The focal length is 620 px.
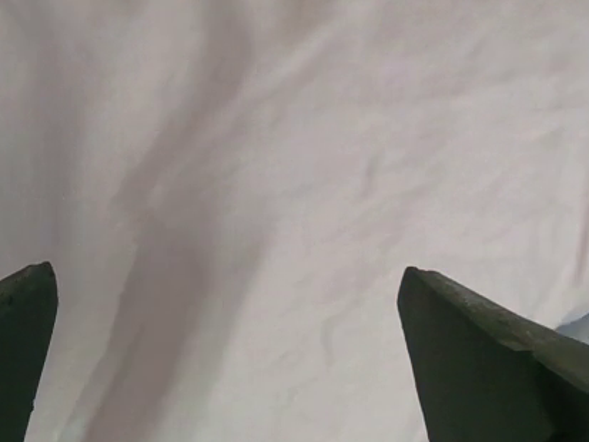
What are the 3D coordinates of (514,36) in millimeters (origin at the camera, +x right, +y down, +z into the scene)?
(94, -80, 271)

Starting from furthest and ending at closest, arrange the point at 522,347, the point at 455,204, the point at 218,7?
the point at 455,204
the point at 218,7
the point at 522,347

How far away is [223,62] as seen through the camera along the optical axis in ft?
0.60

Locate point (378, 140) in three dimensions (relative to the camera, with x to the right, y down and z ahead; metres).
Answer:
(0.028, -0.028, 0.213)

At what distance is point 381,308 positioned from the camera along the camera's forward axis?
22.1 cm

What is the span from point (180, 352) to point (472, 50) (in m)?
0.17

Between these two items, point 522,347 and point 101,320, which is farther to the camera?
point 101,320

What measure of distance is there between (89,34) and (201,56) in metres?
0.03

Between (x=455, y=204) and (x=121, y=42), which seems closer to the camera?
(x=121, y=42)

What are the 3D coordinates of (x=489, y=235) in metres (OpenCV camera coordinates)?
(0.077, 0.006, 0.253)

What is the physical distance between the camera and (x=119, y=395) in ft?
0.55

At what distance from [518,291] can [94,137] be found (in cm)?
19.3

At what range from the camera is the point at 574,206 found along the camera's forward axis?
29.0cm

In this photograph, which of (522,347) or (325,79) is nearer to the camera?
(522,347)

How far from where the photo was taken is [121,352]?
0.17 meters

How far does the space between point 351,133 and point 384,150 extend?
16 millimetres

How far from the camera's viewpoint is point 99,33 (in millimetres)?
165

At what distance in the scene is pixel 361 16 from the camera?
21.5cm

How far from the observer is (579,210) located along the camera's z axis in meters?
0.29

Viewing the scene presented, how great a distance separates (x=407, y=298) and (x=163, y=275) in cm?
6.7

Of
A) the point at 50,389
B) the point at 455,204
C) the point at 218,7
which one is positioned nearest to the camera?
the point at 50,389

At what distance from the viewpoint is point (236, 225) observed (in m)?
0.18

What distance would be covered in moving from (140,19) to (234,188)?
5.6 centimetres
